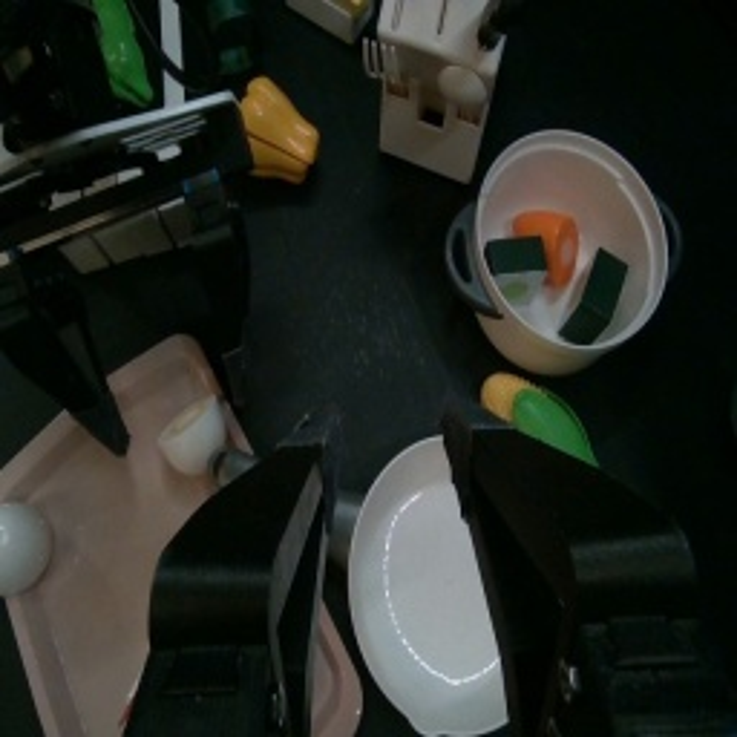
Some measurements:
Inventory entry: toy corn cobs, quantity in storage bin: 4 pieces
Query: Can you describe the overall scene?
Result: Toy kitchen items are spread over a dark surface, seen from above past black gripper fingers. A pink tray holding white objects is on the left, and a shallow white dish lies between the fingers. A white pot with toy pieces inside stands on the right, near a utensil holder.
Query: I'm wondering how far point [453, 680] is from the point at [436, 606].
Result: It comes to 3.1 cm.
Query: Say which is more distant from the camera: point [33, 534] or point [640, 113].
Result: Looks like point [640, 113].
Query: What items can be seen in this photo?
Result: A pink tray, a white pot with toy pieces in it, a shallow white dish, a toy corn cob, a yellow pepper-shaped toy, a utensil holder and black gripper parts.
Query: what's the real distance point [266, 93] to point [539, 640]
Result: Estimated: 30.8 cm.
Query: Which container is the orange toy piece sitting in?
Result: The white pot with dark handles
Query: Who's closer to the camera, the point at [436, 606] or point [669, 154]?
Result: The point at [436, 606], it seems.
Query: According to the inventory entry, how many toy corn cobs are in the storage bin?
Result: 4 pieces
